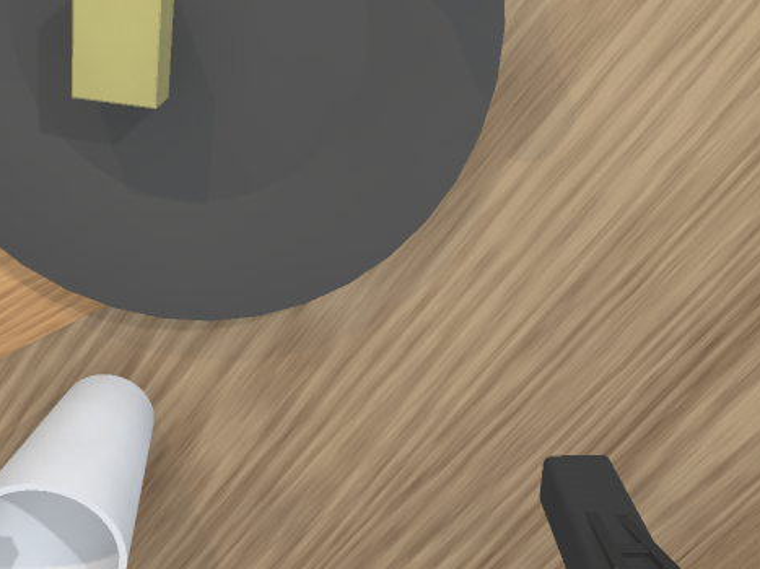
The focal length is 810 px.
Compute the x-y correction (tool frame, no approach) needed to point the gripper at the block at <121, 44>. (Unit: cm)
left 6.8 cm, then up 3.4 cm
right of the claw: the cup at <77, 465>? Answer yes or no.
no
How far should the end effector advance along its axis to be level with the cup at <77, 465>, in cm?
17.0 cm
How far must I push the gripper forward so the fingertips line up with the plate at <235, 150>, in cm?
25.1 cm
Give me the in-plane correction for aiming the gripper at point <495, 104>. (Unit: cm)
right 8.4 cm, then up 0.4 cm
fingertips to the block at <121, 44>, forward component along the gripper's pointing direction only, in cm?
22.3 cm
